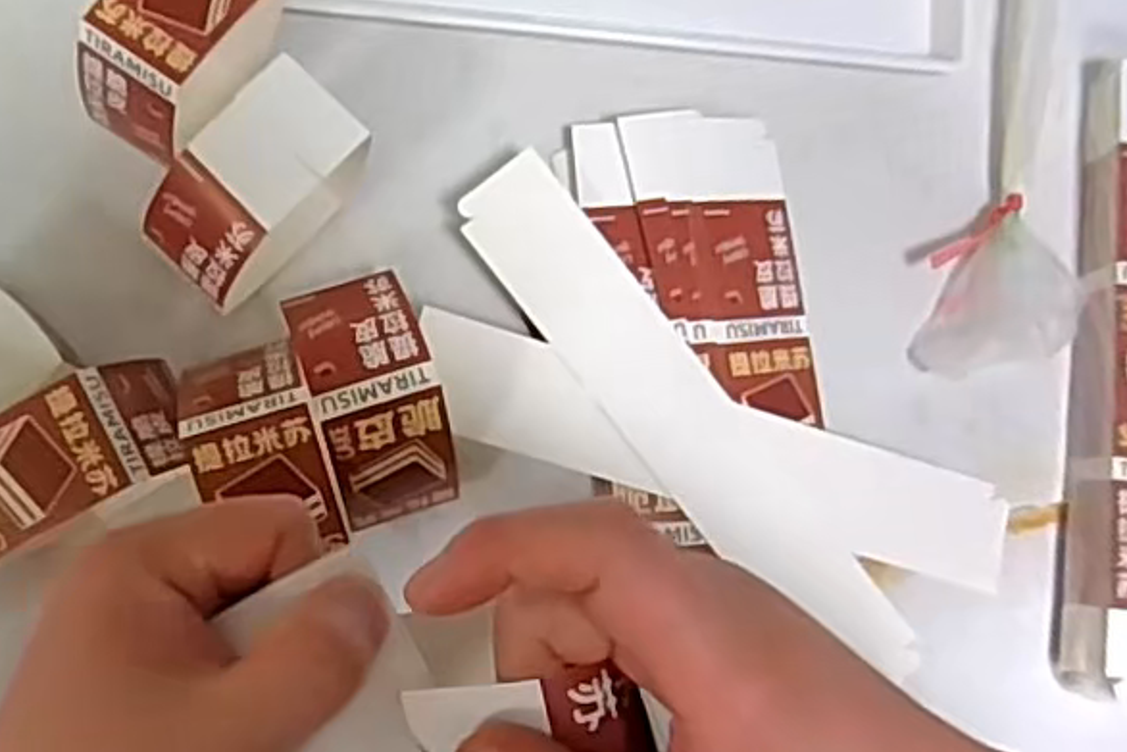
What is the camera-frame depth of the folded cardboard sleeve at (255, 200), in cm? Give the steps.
Opposite edges: (338, 100), (176, 269)
Real size across the view: about 12.2 cm
Size in pixels = sqrt((338 - 176)^2 + (269 - 100)^2) = 234 px
Focal length: about 1110 px
Distance from the camera = focal length * real size / size in pixels = 1110 * 12.2 / 234 = 57.9 cm
